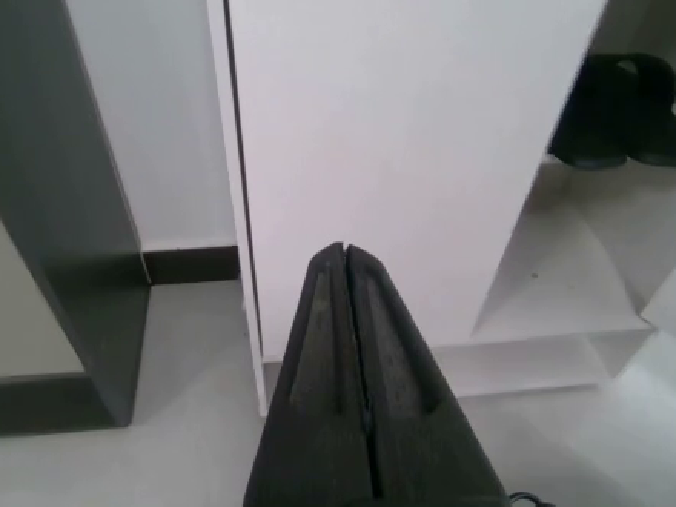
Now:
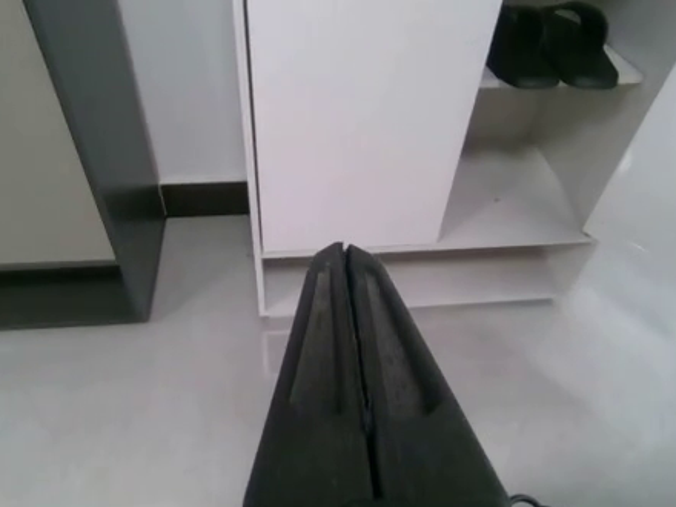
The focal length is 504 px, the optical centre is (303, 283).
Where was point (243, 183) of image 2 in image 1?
[234, 248]
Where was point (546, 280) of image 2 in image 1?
[592, 365]
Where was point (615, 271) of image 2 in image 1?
[664, 342]
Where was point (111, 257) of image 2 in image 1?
[80, 366]
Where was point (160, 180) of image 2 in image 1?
[142, 247]
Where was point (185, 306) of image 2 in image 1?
[172, 402]
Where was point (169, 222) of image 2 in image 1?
[154, 290]
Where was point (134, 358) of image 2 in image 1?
[112, 475]
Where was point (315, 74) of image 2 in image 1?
[329, 169]
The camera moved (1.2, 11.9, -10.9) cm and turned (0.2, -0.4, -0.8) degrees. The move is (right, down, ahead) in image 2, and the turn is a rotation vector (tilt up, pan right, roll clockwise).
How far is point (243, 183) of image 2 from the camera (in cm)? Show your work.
Same point in image 1: (234, 248)
Lens distortion: small
Corrected for the turn = (234, 248) rotated by (-0.2, 0.4, 0.8) degrees = (238, 249)
Disparity in y = 249 − 183 = 66 px
Pixels from centre = 249 − 283 = -34 px
Depth = (focal length × move down − pixels from centre × move ahead) ÷ disparity = (504 × 11.9 − (-34) × (-10.9)) ÷ 66 = (5997.6 − 370.6) ÷ 66 = 5627 ÷ 66 = 85.3 cm
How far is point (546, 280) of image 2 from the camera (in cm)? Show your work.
Same point in image 1: (592, 365)
Lens distortion: small
Corrected for the turn = (592, 365) rotated by (-0.2, 0.4, 0.8) degrees = (596, 371)
Disparity in y = 371 − 280 = 91 px
Pixels from centre = 371 − 283 = 88 px
Depth = (focal length × move down − pixels from centre × move ahead) ÷ disparity = (504 × 11.9 − 88 × (-10.9)) ÷ 91 = (5997.6 − (-959.2)) ÷ 91 = 6956.8 ÷ 91 = 76.4 cm
